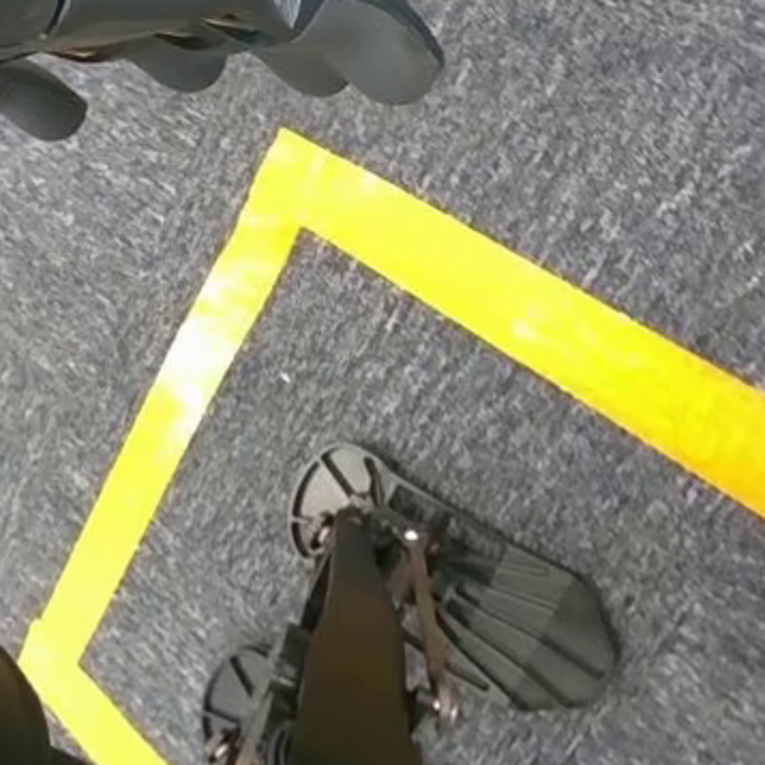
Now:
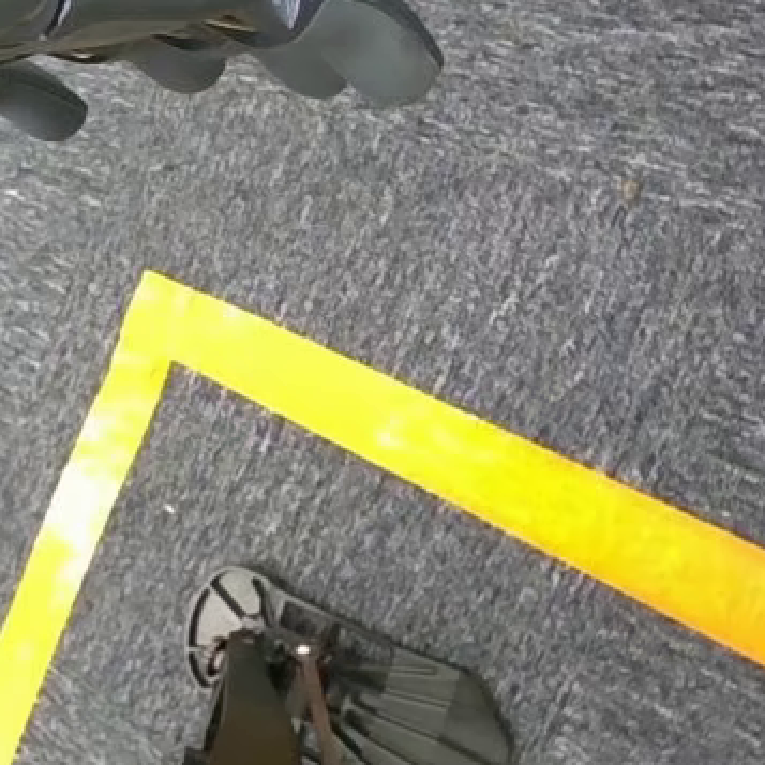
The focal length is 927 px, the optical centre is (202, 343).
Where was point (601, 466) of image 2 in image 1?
[762, 383]
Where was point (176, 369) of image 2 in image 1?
[305, 235]
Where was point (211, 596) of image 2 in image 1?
[319, 470]
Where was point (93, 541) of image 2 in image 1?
[205, 401]
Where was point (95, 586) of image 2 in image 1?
[203, 445]
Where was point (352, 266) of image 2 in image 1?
[508, 141]
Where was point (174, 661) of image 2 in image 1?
[276, 527]
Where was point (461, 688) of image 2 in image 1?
[572, 593]
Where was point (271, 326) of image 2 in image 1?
[410, 199]
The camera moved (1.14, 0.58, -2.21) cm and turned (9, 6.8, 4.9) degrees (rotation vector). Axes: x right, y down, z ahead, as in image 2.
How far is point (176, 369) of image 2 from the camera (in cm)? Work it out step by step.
Same point in image 1: (305, 235)
Lens distortion: small
Corrected for the turn = (305, 235) rotated by (-9, -6.8, -4.9) degrees = (191, 378)
Shift in x = 191 - 176 = 15 px
Pixels from centre = 191 - 202 = -11 px
Depth = (focal length × move right - pixels from centre × move ahead) / shift = (927 × 1.14 - (-11) × (-2.21)) / 15 = (1056.78 - 24.31) / 15 = 1032.47 / 15 = 68.8 cm
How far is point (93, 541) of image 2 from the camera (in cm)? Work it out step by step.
Same point in image 1: (205, 401)
Lens distortion: small
Corrected for the turn = (205, 401) rotated by (-9, -6.8, -4.9) degrees = (105, 555)
Shift in y = 555 - 541 = 14 px
Pixels from centre = 555 - 343 = 212 px
Depth = (focal length × move down - pixels from centre × move ahead) / shift = (927 × 0.58 - 212 × (-2.21)) / 14 = (537.66 - (-468.52)) / 14 = 1006.18 / 14 = 71.9 cm
